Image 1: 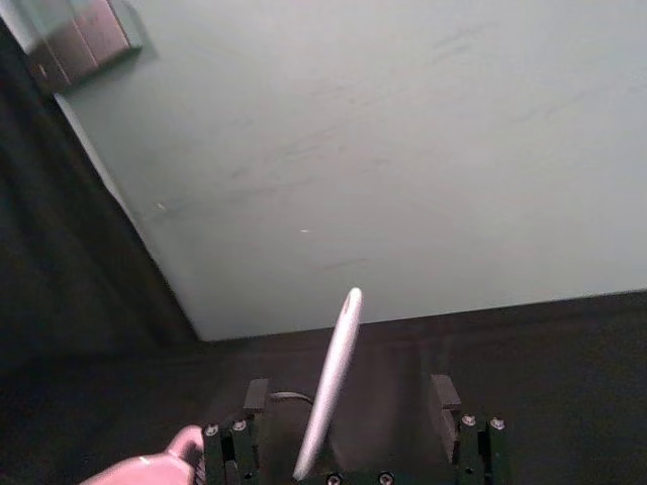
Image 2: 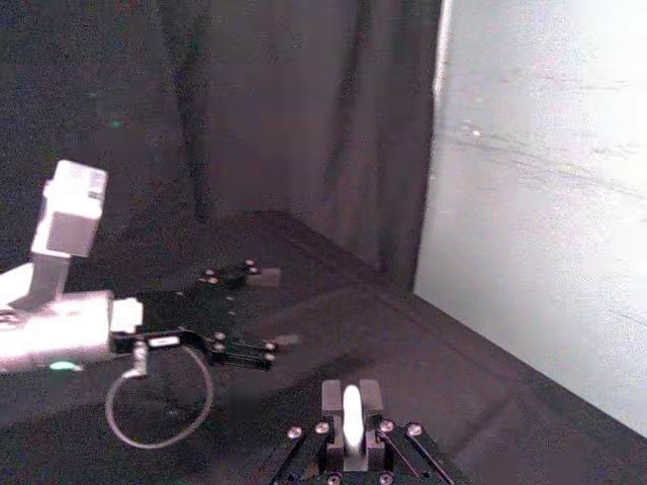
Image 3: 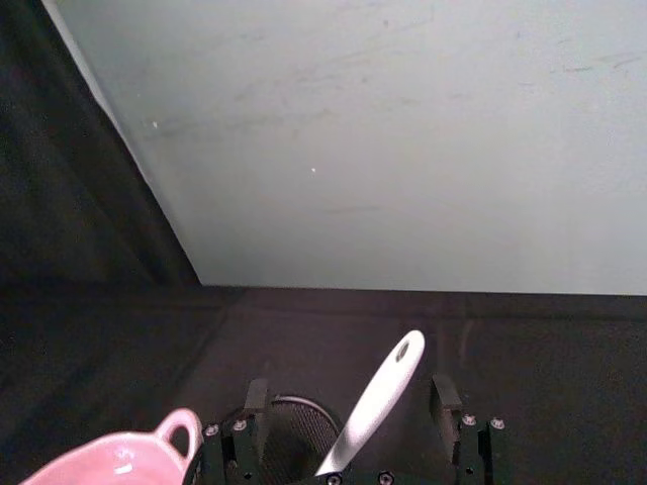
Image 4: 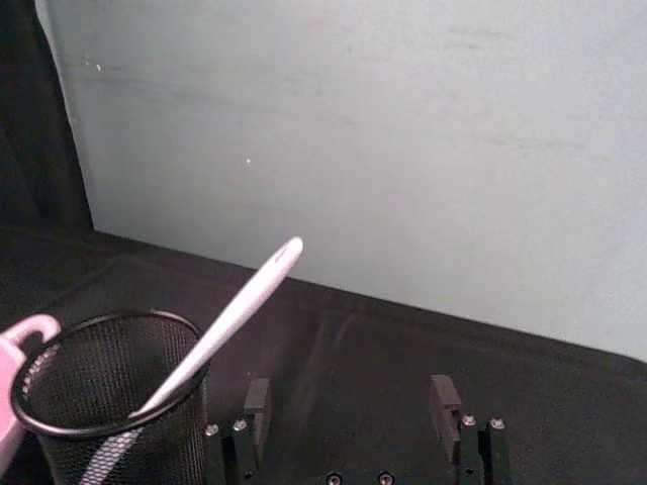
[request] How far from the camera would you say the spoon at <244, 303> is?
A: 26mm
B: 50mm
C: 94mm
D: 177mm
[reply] D
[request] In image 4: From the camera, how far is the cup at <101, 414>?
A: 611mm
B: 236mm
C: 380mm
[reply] B
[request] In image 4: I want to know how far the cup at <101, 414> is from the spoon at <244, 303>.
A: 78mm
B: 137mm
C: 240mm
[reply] B
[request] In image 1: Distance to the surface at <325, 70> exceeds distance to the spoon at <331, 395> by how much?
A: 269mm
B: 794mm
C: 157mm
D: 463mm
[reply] D
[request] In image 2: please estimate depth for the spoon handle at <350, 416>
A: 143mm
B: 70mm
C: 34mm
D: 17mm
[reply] A
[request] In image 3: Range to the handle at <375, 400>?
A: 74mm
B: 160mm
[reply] B
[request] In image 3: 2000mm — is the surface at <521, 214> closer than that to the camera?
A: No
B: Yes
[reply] B
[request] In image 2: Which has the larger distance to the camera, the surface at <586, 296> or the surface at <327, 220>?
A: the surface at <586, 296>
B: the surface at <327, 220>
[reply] B
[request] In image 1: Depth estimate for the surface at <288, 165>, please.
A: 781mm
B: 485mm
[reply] A
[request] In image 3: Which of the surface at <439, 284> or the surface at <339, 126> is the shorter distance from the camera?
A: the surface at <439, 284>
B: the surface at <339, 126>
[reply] B
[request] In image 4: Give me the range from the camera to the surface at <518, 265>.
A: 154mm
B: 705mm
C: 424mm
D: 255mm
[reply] B
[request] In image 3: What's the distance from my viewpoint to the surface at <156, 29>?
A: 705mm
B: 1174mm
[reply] A
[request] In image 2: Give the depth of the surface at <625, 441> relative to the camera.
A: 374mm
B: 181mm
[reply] A
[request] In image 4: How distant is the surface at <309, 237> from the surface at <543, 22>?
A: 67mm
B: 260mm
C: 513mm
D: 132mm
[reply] C
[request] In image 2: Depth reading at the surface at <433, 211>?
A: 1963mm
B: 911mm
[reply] B
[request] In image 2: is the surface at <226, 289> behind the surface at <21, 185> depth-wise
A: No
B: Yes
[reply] A
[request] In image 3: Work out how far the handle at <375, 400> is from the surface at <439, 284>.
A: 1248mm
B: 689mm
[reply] B
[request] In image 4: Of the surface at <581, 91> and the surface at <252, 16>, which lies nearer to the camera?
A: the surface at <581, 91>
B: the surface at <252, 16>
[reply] A
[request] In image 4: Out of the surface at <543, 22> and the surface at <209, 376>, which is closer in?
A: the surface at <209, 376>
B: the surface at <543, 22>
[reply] A
